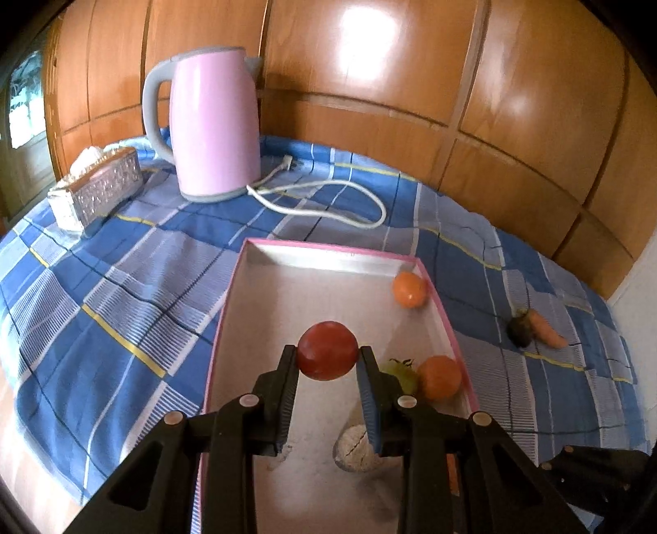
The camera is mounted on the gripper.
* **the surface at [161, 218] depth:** 304 millimeters
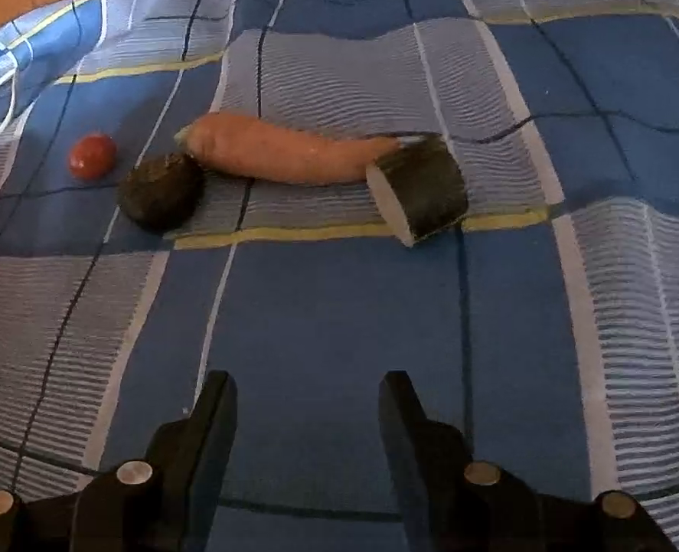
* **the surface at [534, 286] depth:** 153 millimeters
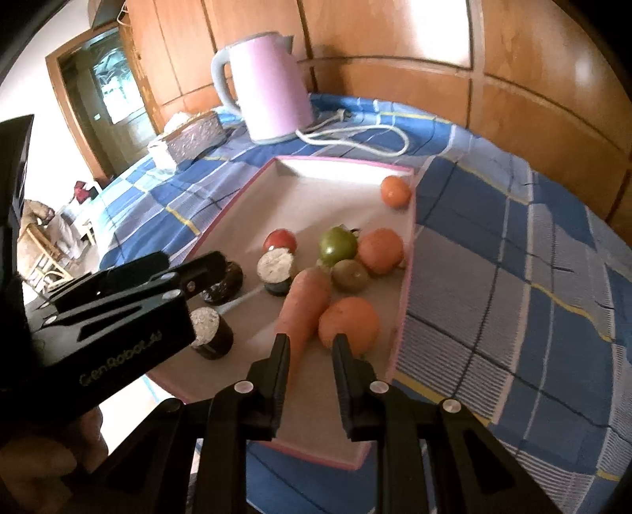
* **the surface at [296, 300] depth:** 163 millimeters
